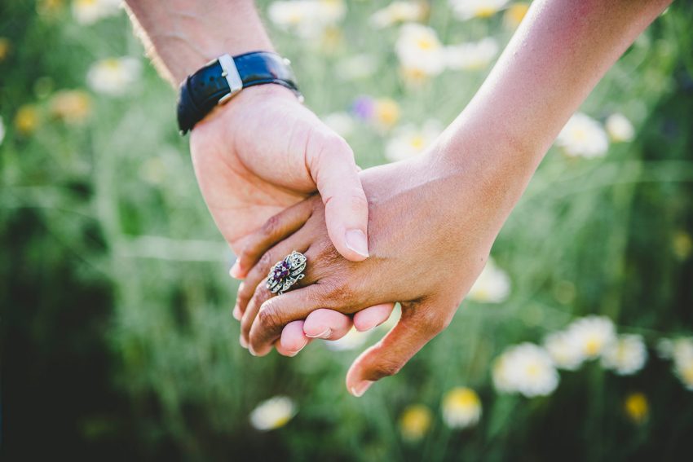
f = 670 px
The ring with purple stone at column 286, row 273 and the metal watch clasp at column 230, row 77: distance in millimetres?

110 millimeters

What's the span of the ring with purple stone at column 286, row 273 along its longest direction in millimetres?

24 millimeters

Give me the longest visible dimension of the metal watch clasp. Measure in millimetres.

22 millimeters

